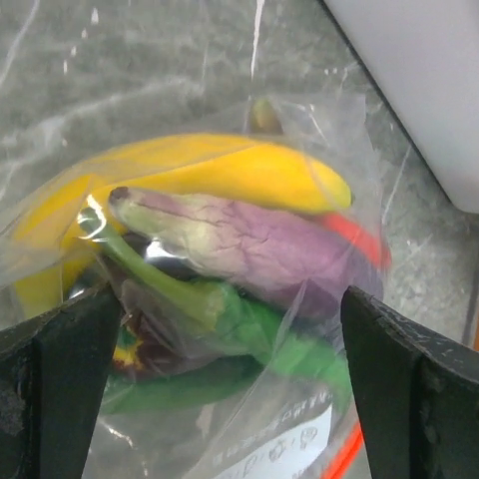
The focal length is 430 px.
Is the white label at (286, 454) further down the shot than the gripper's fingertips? Yes.
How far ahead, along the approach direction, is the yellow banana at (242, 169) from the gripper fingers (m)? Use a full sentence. Moving straight along its axis, the tool tip reaches the level of the yellow banana at (242, 169) after 0.051 m.
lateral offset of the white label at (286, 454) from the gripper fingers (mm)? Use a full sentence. The side-to-side move that centers the gripper on the white label at (286, 454) is 26 mm right.
